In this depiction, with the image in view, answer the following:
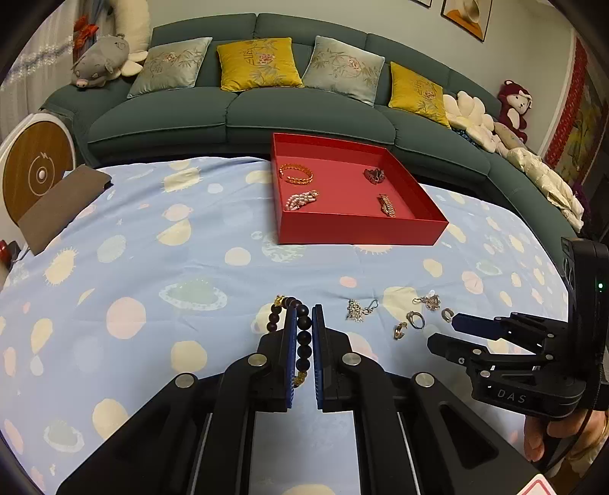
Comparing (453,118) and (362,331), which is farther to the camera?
(453,118)

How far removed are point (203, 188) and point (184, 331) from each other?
8.74 inches

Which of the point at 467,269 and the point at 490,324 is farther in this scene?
the point at 467,269

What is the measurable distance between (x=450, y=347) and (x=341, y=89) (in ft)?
4.228

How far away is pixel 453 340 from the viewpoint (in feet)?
0.490

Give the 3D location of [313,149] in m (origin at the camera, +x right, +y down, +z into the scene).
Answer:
(0.016, -0.207, 0.424)

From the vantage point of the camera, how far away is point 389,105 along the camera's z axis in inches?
42.78

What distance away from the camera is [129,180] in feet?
1.011

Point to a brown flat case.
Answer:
(61, 207)

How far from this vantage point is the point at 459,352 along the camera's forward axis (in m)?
0.136

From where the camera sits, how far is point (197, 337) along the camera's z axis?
18.7 cm

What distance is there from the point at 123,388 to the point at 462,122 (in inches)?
70.42

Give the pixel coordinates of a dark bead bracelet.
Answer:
(303, 345)

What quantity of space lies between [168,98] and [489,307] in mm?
1250

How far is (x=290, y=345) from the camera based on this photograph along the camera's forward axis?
0.090 meters

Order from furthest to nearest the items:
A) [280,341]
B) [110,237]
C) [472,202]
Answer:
1. [472,202]
2. [110,237]
3. [280,341]

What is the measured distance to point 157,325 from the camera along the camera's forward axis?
0.184m

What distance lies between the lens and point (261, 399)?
0.064 meters

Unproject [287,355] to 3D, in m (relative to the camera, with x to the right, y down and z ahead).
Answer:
(-0.007, 0.037, 0.083)
